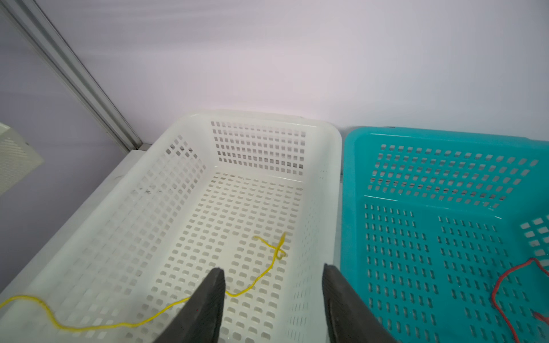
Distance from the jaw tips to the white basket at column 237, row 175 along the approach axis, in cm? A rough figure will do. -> Looks like 25 centimetres.
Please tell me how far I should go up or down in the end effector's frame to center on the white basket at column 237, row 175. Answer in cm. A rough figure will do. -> It's 9 centimetres down in the gripper's frame.
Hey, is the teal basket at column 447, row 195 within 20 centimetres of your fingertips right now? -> No.
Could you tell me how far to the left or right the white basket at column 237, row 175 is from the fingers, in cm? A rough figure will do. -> Roughly 6 centimetres left.
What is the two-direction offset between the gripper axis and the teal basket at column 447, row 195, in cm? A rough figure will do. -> Shift 25 centimetres right and 7 centimetres down.
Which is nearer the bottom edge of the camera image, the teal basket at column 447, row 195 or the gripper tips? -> The gripper tips are closer to the bottom edge than the teal basket at column 447, row 195.
